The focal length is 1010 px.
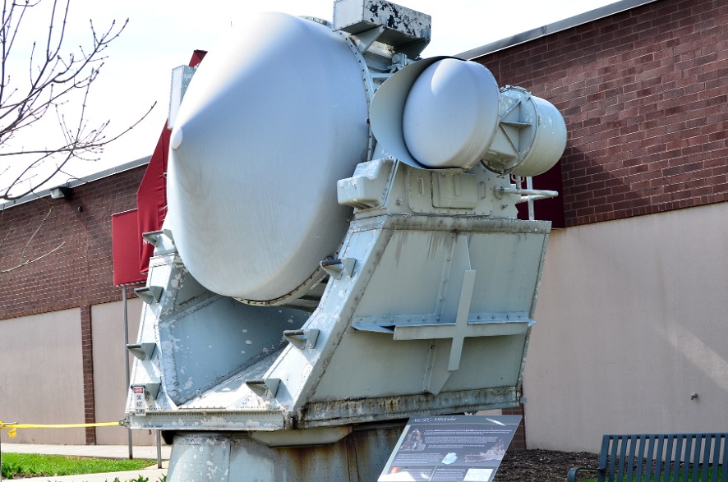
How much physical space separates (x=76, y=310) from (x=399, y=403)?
1448 centimetres

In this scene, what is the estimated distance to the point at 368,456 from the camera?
7.03 meters

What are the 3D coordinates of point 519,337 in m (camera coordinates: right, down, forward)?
(1.20, 0.75, 7.71)

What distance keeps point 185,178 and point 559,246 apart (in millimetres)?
6374

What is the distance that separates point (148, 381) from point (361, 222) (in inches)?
90.5

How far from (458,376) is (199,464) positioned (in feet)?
6.50

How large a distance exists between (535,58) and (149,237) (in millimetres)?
6305

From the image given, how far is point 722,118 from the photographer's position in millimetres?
10778

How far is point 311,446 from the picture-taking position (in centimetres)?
693

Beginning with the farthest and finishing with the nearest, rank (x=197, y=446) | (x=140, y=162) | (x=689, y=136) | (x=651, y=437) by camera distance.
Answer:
1. (x=140, y=162)
2. (x=689, y=136)
3. (x=197, y=446)
4. (x=651, y=437)

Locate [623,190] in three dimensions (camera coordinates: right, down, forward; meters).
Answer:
(3.03, -0.59, 11.69)

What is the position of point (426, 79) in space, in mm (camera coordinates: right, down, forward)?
(409, -1065, 6628)

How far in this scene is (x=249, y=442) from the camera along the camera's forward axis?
703cm

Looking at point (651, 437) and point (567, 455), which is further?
point (567, 455)

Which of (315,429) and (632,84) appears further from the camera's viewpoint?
(632,84)

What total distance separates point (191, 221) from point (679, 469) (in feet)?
12.4

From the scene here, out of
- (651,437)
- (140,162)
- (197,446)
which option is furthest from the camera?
(140,162)

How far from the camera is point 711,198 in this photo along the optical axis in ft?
35.5

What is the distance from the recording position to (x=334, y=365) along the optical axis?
21.4ft

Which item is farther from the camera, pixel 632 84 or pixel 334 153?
pixel 632 84

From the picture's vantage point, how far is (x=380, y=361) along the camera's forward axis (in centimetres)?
679

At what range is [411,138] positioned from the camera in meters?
6.62

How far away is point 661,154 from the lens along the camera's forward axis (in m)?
11.3
